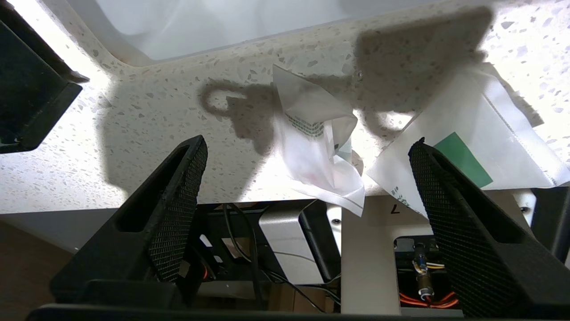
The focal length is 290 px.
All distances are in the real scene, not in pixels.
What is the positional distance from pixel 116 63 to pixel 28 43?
0.129 feet

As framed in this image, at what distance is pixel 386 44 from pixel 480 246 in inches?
3.61

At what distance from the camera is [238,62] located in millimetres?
148

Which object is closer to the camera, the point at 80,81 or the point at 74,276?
the point at 74,276

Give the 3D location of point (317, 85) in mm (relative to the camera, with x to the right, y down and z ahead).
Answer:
(16, -40, 150)

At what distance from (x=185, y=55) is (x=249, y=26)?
42 mm

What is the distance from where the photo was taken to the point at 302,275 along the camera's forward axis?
0.406 meters

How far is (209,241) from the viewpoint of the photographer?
0.420 m

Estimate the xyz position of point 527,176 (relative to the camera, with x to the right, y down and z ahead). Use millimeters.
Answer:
(110, 6, 132)

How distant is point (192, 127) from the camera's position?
0.188m

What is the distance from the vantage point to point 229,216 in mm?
375

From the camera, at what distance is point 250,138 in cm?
18.8

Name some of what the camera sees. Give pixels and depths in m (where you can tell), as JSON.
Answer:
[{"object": "crumpled white packet", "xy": [311, 147]}, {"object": "green square", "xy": [462, 158], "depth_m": 0.136}, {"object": "black box", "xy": [26, 102], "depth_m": 0.138}, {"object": "speckled counter", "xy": [178, 111], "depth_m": 0.178}]

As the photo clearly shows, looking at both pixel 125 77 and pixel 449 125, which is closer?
pixel 449 125

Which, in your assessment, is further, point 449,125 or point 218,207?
point 218,207

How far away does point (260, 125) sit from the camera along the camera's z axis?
0.582 feet

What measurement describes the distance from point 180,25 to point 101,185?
180mm

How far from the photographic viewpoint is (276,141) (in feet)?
0.612
